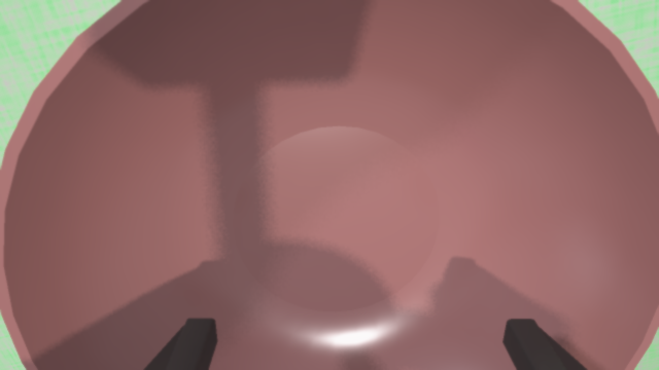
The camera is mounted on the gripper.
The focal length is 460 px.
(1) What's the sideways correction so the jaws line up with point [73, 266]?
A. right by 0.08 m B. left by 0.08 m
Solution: B. left by 0.08 m
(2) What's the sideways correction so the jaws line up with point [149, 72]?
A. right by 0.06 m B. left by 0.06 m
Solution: B. left by 0.06 m
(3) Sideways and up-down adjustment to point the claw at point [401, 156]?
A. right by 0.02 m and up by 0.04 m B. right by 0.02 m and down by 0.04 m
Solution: A. right by 0.02 m and up by 0.04 m
